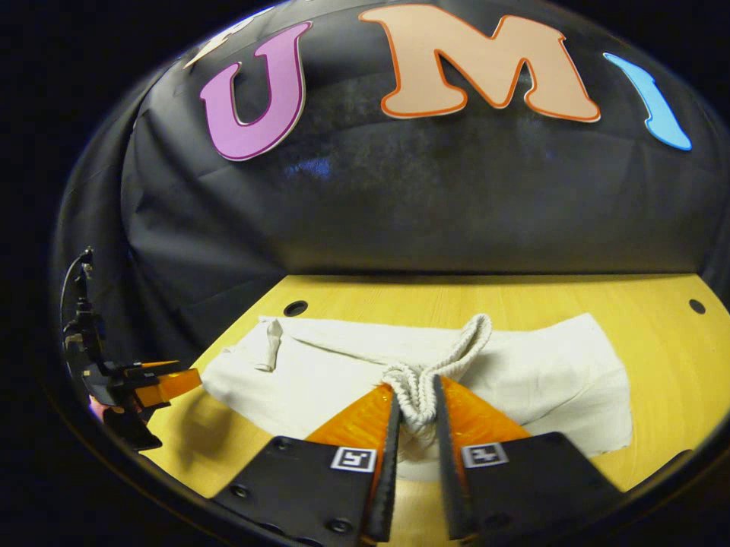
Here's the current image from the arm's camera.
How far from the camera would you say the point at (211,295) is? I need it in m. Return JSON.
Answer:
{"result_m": 0.559}
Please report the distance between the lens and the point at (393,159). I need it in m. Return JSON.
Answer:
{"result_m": 0.324}
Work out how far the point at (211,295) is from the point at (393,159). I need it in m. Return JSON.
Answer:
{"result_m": 0.573}
